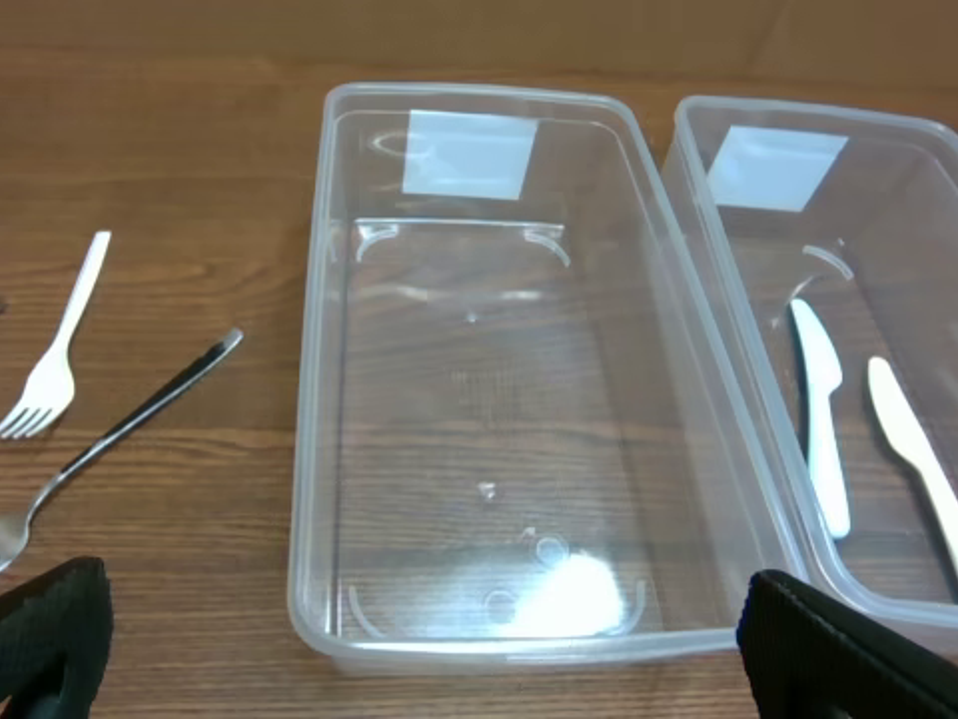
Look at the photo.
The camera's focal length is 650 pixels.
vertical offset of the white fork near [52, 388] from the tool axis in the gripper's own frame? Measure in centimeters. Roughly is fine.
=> The gripper's vertical error to the white fork near [52, 388], expressed in its own frame, is 10 centimeters down.
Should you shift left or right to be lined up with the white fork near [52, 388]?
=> Left, no doubt.
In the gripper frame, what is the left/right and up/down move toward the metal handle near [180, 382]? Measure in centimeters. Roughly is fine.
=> It's 14 centimeters left and 10 centimeters down in the gripper's frame.
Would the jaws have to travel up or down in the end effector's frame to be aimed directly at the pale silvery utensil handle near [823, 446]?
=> It's down in the gripper's frame.
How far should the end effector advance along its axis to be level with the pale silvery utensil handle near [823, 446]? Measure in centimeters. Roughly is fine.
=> That'd be 24 centimeters.
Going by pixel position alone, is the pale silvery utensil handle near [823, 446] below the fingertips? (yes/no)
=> No.
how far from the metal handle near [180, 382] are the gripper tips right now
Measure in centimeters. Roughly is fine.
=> Approximately 30 centimeters.
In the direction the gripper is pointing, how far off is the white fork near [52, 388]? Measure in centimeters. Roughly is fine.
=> Around 24 centimeters to go.
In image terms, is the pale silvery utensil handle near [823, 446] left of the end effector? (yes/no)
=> No.
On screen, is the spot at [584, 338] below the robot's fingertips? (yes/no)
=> No.
